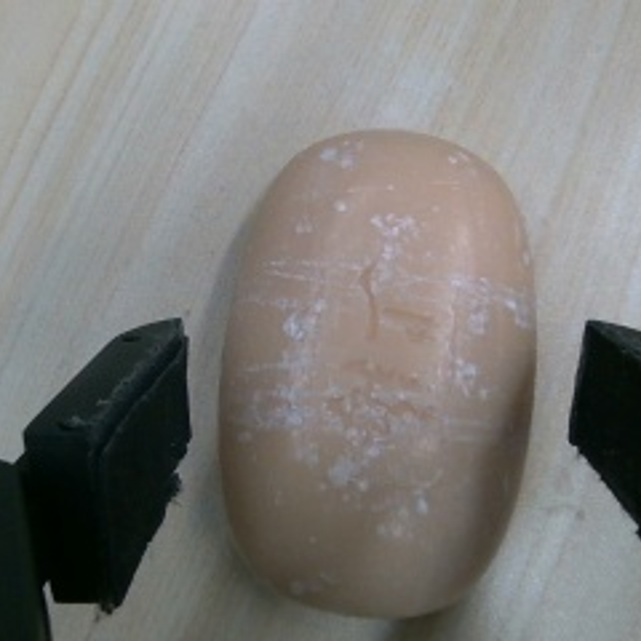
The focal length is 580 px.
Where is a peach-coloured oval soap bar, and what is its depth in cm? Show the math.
Pixel: (380, 364)
Edges: (226, 359), (529, 387)
Apparent size = sqrt((529 - 226)**2 + (387 - 359)**2) = 304 px
Actual size ~ 5.5 cm
Distance from the camera = focal length * actual size / apparent size = 580 * 5.5 / 304 = 10.5 cm
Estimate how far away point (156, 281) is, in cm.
12.9
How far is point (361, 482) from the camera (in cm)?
9.5
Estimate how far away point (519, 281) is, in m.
0.11
